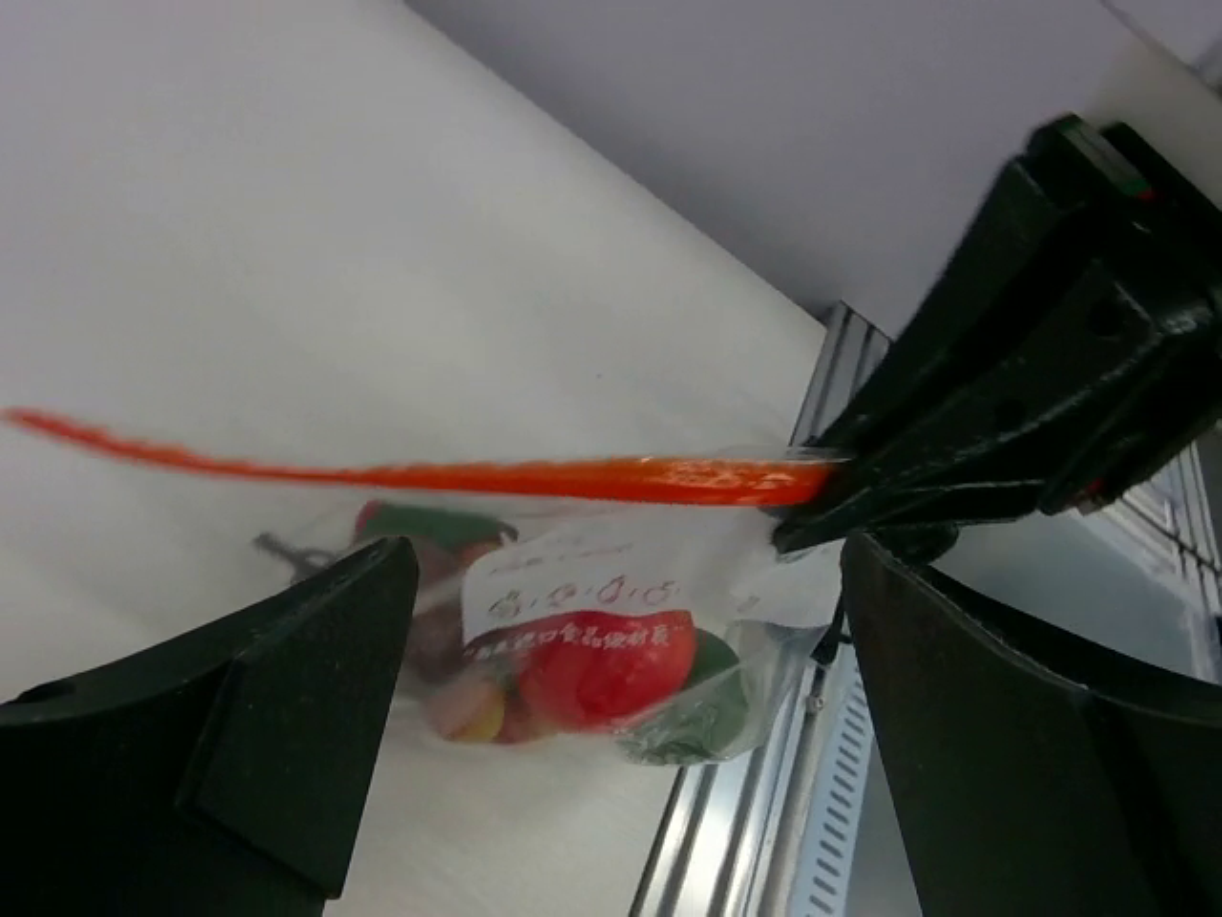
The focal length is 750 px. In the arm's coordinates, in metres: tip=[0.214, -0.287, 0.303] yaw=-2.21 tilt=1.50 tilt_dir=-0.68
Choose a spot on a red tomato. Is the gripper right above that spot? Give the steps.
Red tomato: pixel (608, 667)
Going straight down, the gripper lands at: (364, 804)
Offset right in the picture ~ 0.056 m
Offset up in the picture ~ 0.028 m
Picture right, in the arm's axes = (cos(yaw), sin(yaw)) = (cos(-2.21), sin(-2.21)) = (-0.597, -0.803)
Picture up, in the arm's axes = (-sin(yaw), cos(yaw)) = (0.803, -0.597)
Move = offset right * picture right + offset up * picture up = 0.056 * (-0.597, -0.803) + 0.028 * (0.803, -0.597) = (-0.011, -0.062) m
New position = tip + move = (0.214, -0.287) + (-0.011, -0.062) = (0.203, -0.349) m
Distance to move = sqrt((-0.011)**2 + (-0.062)**2) = 0.063 m
Lined up (within 0.02 m)? 0.063 >= 0.02, so no
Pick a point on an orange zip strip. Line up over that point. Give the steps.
Orange zip strip: pixel (690, 482)
Going straight down, the gripper lands at: (364, 804)
Offset right in the picture ~ 0.030 m
Offset up in the picture ~ 0.041 m
Picture right, in the arm's axes = (cos(yaw), sin(yaw)) = (cos(-2.21), sin(-2.21)) = (-0.597, -0.803)
Picture up, in the arm's axes = (-sin(yaw), cos(yaw)) = (0.803, -0.597)
Move = offset right * picture right + offset up * picture up = 0.030 * (-0.597, -0.803) + 0.041 * (0.803, -0.597) = (0.015, -0.049) m
New position = tip + move = (0.214, -0.287) + (0.015, -0.049) = (0.229, -0.336) m
Distance to move = sqrt(0.015**2 + (-0.049)**2) = 0.051 m
Lined up before the move (within 0.02 m)? 0.051 >= 0.02, so no
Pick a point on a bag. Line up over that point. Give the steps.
Bag: pixel (613, 600)
Going straight down, the gripper lands at: (364, 804)
Offset right in the picture ~ 0.045 m
Offset up in the picture ~ 0.041 m
Picture right, in the arm's axes = (cos(yaw), sin(yaw)) = (cos(-2.21), sin(-2.21)) = (-0.597, -0.803)
Picture up, in the arm's axes = (-sin(yaw), cos(yaw)) = (0.803, -0.597)
Move = offset right * picture right + offset up * picture up = 0.045 * (-0.597, -0.803) + 0.041 * (0.803, -0.597) = (0.006, -0.061) m
New position = tip + move = (0.214, -0.287) + (0.006, -0.061) = (0.220, -0.348) m
Distance to move = sqrt(0.006**2 + (-0.061)**2) = 0.061 m
Lined up before the move (within 0.02 m)? 0.061 >= 0.02, so no
